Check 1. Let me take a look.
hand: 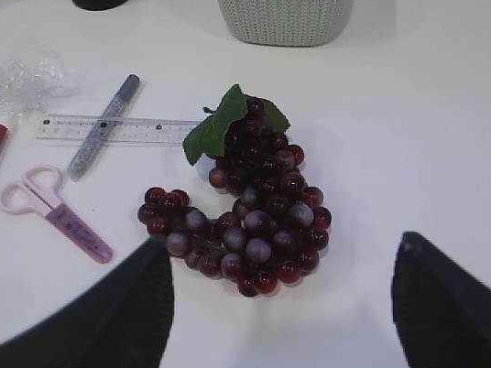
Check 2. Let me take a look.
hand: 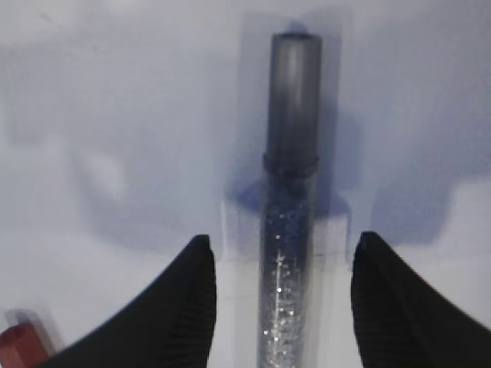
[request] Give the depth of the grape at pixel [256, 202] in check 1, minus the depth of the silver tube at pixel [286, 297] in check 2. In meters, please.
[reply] 0.225 metres
